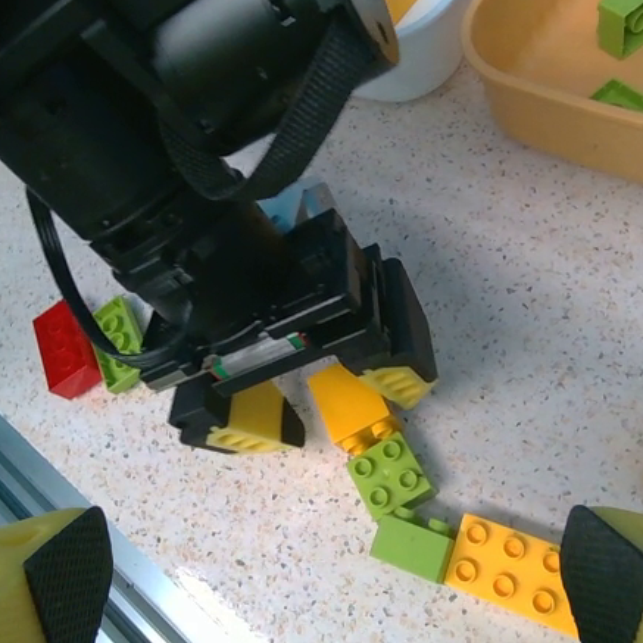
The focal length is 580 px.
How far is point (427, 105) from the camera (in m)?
0.383
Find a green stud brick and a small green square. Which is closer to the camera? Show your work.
Green stud brick: pixel (389, 477), depth ≈ 27.2 cm
Small green square: pixel (415, 548), depth ≈ 24.5 cm
Depths: 24.5 < 27.2
Closer to the camera: small green square
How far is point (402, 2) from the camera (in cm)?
41.3
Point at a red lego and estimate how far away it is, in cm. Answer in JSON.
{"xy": [68, 359], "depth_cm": 37.3}
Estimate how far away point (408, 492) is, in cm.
26.7
